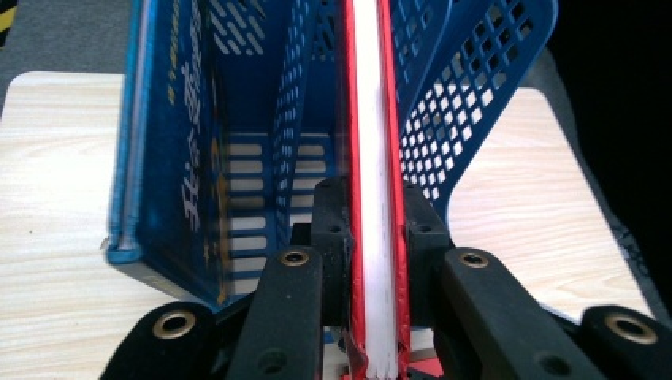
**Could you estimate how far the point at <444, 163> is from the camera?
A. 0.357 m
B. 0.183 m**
A

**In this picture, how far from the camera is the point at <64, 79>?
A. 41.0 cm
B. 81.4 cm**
A

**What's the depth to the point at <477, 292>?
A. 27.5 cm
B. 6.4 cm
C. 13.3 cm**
B

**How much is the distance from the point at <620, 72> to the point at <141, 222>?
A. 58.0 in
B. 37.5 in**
A

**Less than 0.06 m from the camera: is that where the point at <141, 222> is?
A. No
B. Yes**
A

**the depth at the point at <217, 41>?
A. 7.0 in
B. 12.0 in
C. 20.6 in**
B

